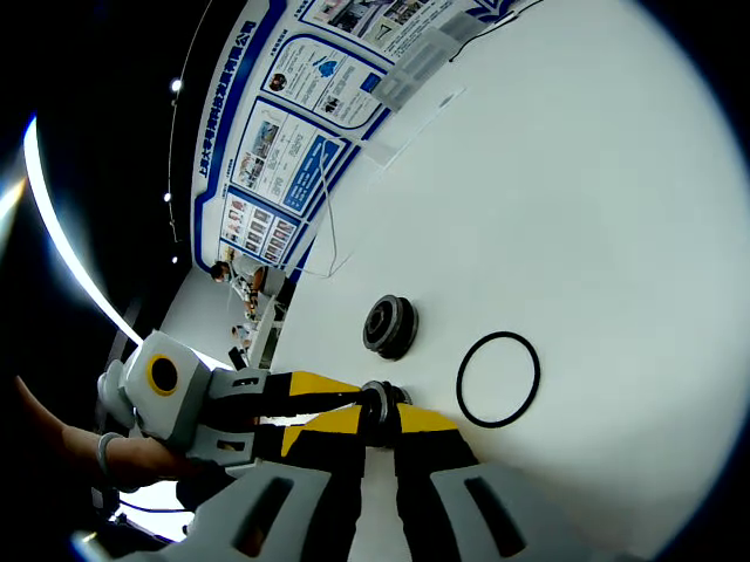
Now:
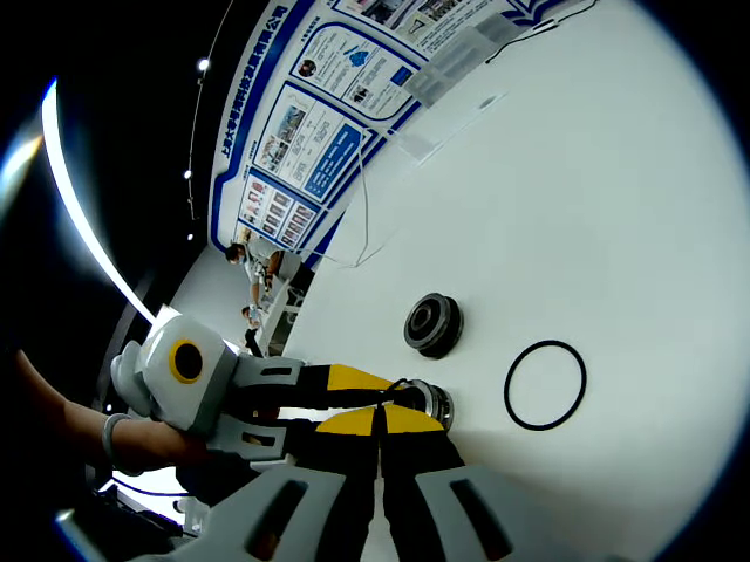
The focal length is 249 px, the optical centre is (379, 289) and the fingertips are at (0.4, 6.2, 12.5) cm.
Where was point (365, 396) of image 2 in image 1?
[326, 399]
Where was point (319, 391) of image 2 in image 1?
[283, 397]
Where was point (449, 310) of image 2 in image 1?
[401, 310]
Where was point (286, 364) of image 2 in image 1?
[254, 375]
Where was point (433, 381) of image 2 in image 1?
[391, 381]
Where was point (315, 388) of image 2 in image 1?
[280, 394]
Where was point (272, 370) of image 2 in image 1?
[242, 381]
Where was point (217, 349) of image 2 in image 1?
[191, 363]
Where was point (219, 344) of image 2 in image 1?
[193, 359]
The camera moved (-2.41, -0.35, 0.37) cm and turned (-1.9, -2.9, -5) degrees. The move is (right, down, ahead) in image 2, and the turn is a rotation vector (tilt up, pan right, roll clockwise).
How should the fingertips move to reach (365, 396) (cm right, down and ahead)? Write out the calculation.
In image 1: (326, 399)
Lens distortion: too large to triangulate
Estimated depth ≈ 14.1 cm
Right of the camera ≈ -0.9 cm
Down from the camera ≈ 6.5 cm
From the fingertips = (right, down, depth) − fingertips = (-0.9, 6.5, 14.1) − (0.4, 6.2, 12.5) = (-1.3, 0.3, 1.6) cm
Between the fingers? no
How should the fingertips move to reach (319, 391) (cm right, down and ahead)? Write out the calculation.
In image 1: (283, 397)
Lens distortion: too large to triangulate
Estimated depth ≈ 14.1 cm
Right of the camera ≈ -3.7 cm
Down from the camera ≈ 6.3 cm
From the fingertips = (right, down, depth) − fingertips = (-3.7, 6.3, 14.1) − (0.4, 6.2, 12.5) = (-4.1, 0.1, 1.6) cm
Between the fingers? no
